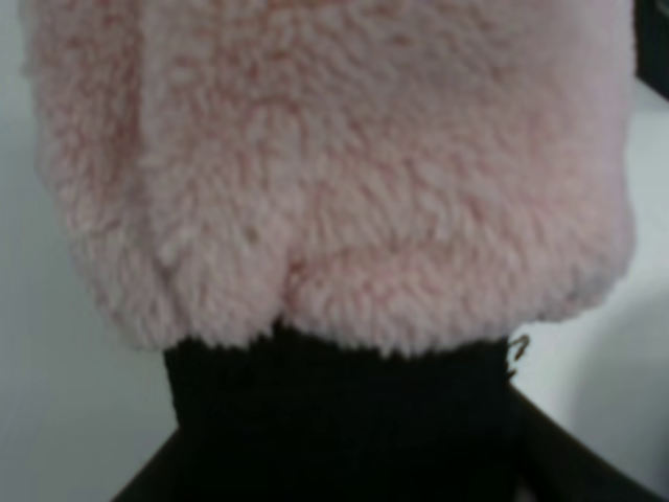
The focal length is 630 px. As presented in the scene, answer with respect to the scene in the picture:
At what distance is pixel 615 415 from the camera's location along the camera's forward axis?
215mm

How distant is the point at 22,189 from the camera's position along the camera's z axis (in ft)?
0.63

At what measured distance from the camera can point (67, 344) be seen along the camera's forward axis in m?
0.19

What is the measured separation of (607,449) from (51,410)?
0.17 m

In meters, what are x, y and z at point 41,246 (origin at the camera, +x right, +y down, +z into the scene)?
(-0.087, 0.001, 0.190)

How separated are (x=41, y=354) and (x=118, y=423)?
3.0 cm

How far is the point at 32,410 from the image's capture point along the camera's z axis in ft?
0.59

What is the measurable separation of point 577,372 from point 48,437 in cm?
16.6

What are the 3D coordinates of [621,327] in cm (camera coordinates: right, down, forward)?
(9.9, 2.9, 22.2)

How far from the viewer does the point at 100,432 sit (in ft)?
0.60

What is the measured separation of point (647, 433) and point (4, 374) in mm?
204

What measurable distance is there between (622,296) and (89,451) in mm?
180

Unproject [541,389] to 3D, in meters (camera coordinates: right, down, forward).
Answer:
(0.068, 0.048, 0.212)

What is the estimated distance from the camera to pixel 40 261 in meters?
0.19

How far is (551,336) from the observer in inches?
8.51

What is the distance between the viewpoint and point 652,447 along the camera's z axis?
0.22 m

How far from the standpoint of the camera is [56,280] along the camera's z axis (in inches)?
7.45
